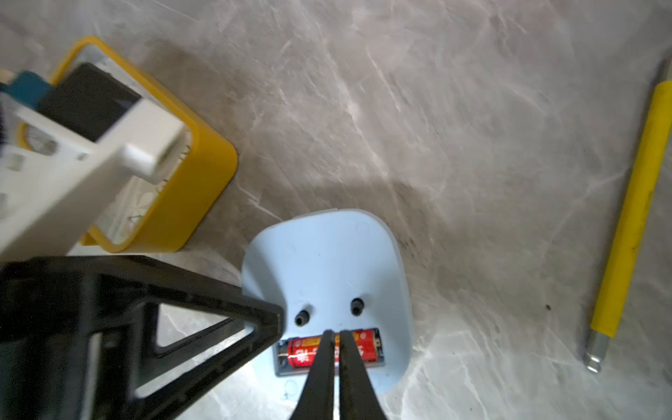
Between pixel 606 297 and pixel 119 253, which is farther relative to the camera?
pixel 119 253

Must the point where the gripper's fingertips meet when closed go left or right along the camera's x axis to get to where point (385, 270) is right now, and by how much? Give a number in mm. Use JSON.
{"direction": "right", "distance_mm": 25}

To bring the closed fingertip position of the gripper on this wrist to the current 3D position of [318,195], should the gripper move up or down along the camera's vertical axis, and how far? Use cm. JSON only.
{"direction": "up", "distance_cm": 6.0}

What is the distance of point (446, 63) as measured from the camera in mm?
168

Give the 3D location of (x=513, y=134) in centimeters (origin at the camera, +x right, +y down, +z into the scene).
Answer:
(11.7, -4.6, 15.4)

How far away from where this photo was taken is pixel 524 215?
5.79 inches

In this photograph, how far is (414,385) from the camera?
146mm

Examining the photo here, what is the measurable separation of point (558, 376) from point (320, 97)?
0.224 meters

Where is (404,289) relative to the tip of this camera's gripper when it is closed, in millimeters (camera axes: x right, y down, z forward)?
(34, -13, 22)

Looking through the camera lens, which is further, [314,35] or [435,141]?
[314,35]

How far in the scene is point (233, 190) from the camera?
18.6 centimetres

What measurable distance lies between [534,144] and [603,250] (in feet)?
0.226

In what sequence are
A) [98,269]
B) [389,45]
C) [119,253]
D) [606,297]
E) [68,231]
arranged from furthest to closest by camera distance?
1. [389,45]
2. [119,253]
3. [606,297]
4. [68,231]
5. [98,269]

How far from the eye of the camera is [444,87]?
0.546 feet

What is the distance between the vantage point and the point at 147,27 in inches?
8.91

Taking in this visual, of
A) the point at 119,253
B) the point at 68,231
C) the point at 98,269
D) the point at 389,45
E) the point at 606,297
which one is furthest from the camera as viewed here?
the point at 389,45

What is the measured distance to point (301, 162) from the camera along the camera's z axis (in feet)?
0.587

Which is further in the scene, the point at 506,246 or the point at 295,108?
the point at 295,108

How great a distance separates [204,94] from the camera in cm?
20.4

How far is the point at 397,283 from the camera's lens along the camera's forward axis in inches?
4.62

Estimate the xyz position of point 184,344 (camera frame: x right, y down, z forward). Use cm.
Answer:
(-8.8, 7.5, 13.9)

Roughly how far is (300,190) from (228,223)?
6.2 centimetres

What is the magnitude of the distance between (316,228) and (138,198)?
0.133 metres

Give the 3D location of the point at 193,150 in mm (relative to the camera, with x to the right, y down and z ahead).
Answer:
(-89, -34, 149)

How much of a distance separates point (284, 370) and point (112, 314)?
0.080 m

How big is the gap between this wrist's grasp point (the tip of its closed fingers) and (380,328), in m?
0.032

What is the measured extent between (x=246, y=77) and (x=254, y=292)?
16.3 centimetres
